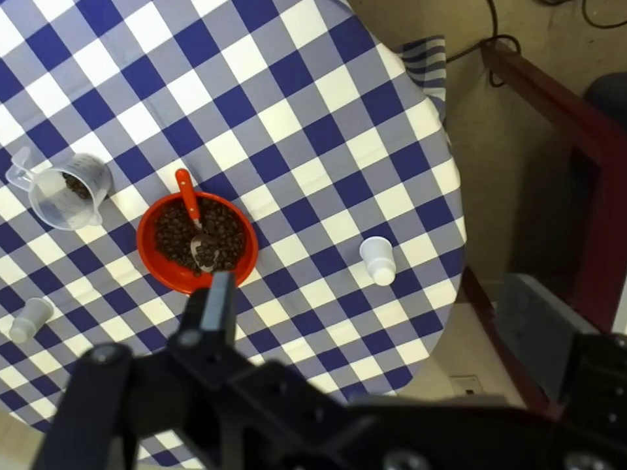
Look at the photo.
For the spot at pixel (230, 169) versus the spot at pixel (510, 102), closer to the camera is the spot at pixel (230, 169).
The picture puts the spot at pixel (329, 28) at a depth of 22.0 inches.
From the spot at pixel (590, 286) to the spot at pixel (198, 59) it is 29.3 inches.
Along the camera's viewing axis, the spot at pixel (198, 59) is 22.4 inches out.
The range from the camera to the spot at pixel (297, 100) is 23.5 inches.
The distance from the camera to the spot at pixel (147, 147) is 24.4 inches.
From where the picture was taken, the spot at pixel (590, 286) is about 34.2 inches away.
